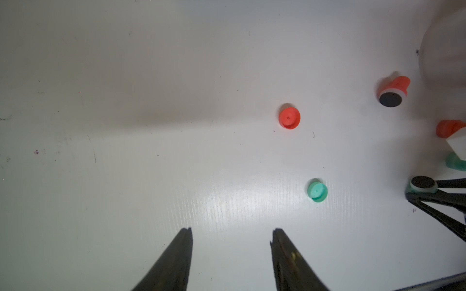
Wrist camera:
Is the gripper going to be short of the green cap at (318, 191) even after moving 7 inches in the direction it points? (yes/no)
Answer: no
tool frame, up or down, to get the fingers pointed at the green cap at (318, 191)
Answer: down
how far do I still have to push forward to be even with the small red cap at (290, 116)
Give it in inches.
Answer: ~5.5 inches
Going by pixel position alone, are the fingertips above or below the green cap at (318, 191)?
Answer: below
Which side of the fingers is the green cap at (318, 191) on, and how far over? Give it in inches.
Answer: right: 4.8 inches
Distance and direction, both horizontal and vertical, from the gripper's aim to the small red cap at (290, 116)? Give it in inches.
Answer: right: 3.0 inches, then up: 0.9 inches
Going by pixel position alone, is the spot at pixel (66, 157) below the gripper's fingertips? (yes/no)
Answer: no
